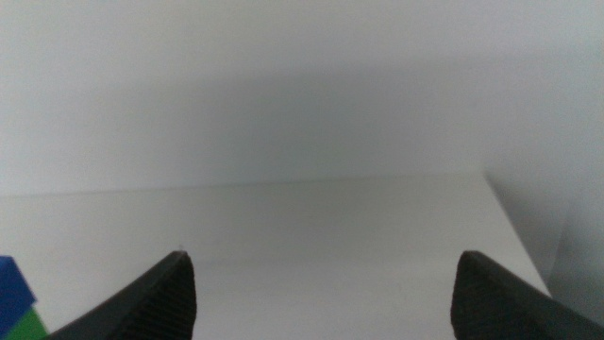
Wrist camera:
In the end effector frame, what up/down move lines me up with the blue cube at (14, 285)?
Options: down: 131 millimetres | up: 131 millimetres
Answer: down: 131 millimetres
Looking at the image, is the blue cube at (14, 285) situated on the gripper's left or right?
Options: right | left
Answer: left
How far in front of the tool tip does the blue cube at (14, 285) sit along the gripper's pointing direction, ignoring sideways offset?
Options: 94 millimetres | 676 millimetres | 181 millimetres | 350 millimetres
Answer: 181 millimetres
